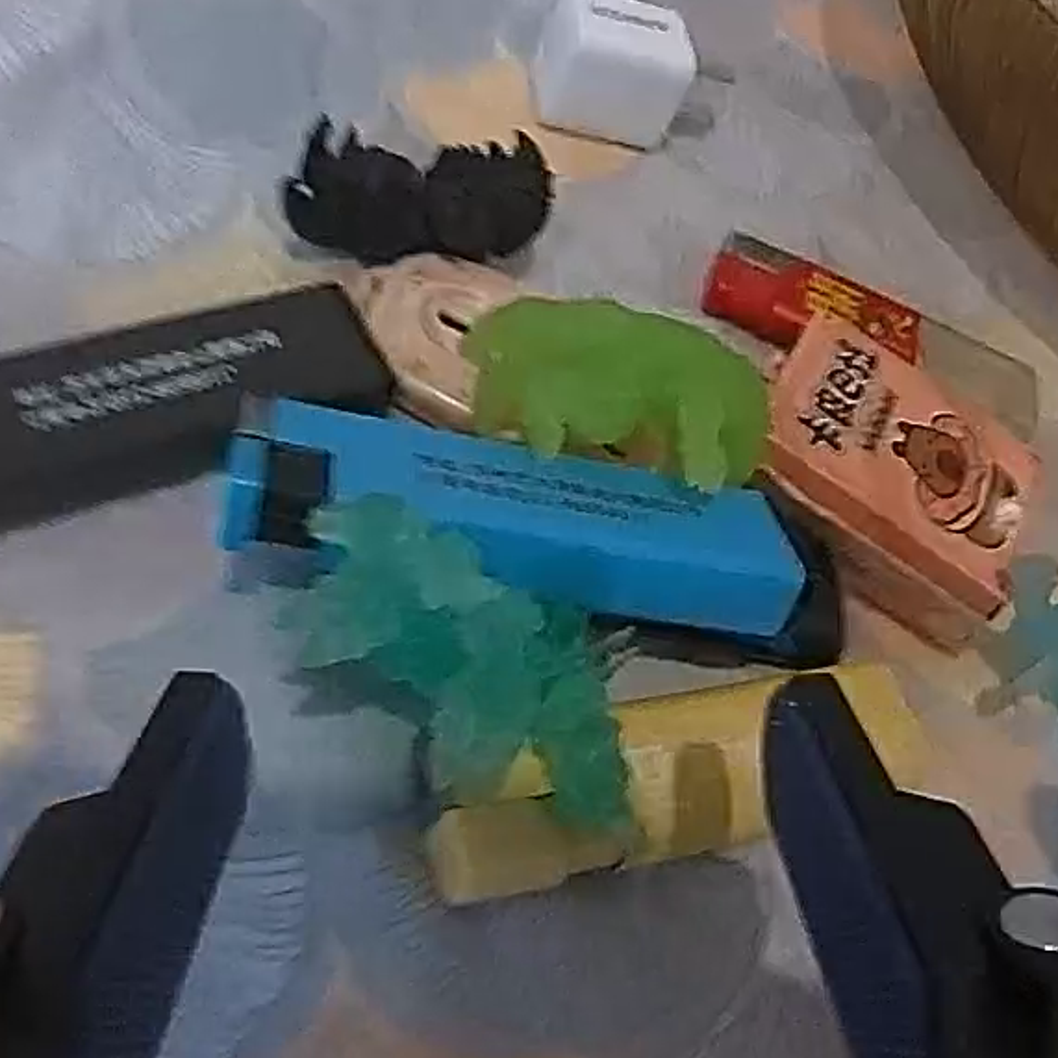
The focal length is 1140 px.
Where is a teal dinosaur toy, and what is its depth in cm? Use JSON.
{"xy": [477, 651], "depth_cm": 12.4}
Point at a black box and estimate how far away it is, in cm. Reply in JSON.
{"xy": [125, 410], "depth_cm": 15.3}
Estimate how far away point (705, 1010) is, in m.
0.136
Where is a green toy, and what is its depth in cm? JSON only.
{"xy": [625, 382], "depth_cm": 15.8}
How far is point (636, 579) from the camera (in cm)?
14.7
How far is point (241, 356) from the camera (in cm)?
16.6
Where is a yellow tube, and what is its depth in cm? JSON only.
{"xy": [680, 790], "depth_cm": 14.4}
